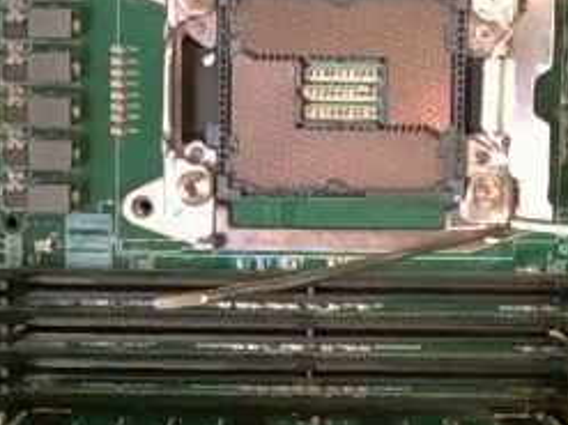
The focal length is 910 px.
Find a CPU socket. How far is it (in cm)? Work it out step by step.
Position in the image: (339, 81)
Opposite edges: (164, 89), (532, 97)
Size in the image = √((532 − 164)² + (97 − 89)²) = 368 px
Real size ≈ 8.6 cm
Depth = focal length × real size ÷ size in the image = 910 × 8.6 ÷ 368 = 21.3 cm
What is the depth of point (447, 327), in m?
0.218
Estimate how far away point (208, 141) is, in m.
0.219
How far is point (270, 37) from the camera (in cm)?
21.7
